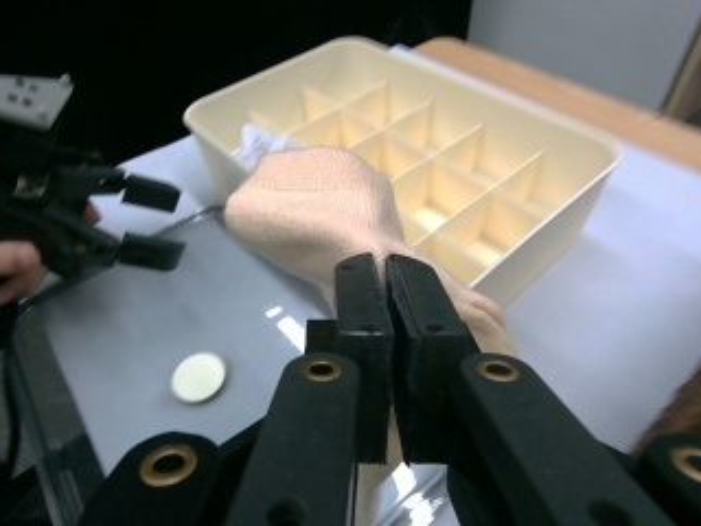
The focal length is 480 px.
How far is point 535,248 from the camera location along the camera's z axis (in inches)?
11.58

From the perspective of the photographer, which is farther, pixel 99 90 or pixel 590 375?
pixel 99 90

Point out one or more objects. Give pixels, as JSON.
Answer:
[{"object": "sock", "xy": [312, 209]}]

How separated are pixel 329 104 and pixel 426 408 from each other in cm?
40.5

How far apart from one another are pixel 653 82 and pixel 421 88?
1258 millimetres

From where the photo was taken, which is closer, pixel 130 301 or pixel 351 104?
pixel 130 301

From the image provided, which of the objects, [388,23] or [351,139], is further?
[388,23]

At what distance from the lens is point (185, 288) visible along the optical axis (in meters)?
0.36

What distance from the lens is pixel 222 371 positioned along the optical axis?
0.30 meters

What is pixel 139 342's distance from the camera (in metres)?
0.33

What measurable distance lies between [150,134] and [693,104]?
1.56 meters

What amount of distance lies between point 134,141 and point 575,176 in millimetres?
1074

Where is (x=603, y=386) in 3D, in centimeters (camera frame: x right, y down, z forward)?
(15.2, 7.4, 28.8)

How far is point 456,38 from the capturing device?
4.894 feet

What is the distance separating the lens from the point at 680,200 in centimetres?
39.4

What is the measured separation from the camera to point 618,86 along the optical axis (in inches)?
56.27

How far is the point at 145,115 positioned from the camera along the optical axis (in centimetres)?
113.0

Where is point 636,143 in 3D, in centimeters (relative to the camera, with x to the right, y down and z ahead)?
(28.5, -11.9, 47.8)
